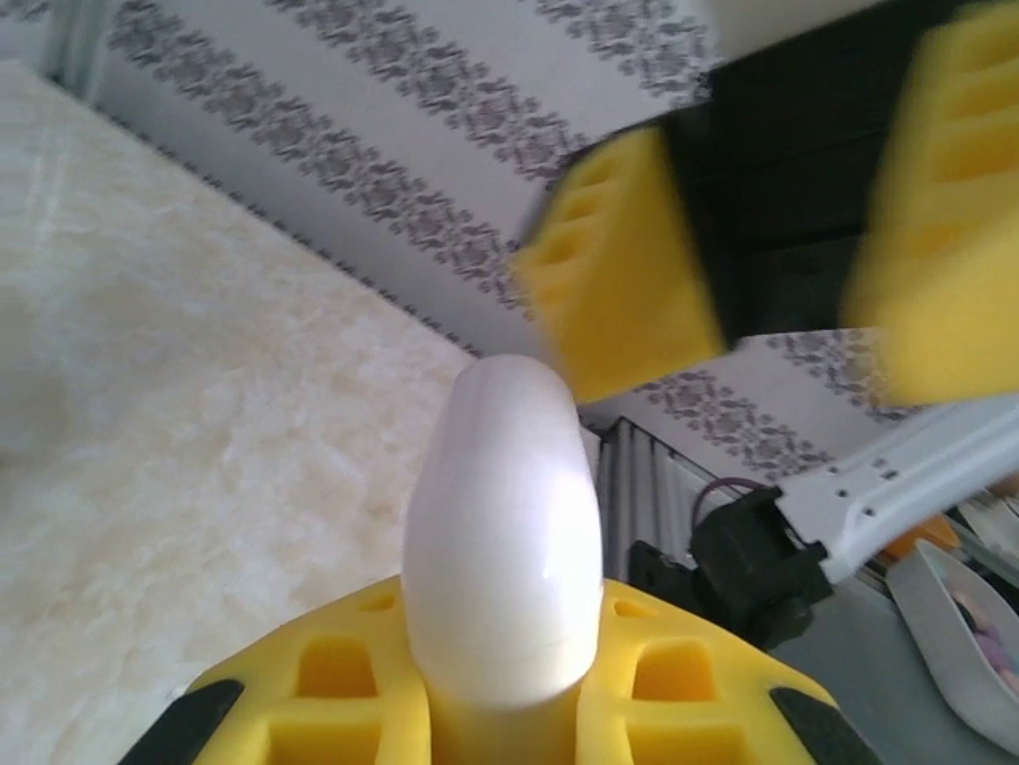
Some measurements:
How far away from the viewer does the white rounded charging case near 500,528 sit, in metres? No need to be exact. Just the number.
0.06

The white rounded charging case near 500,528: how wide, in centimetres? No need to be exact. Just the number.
2

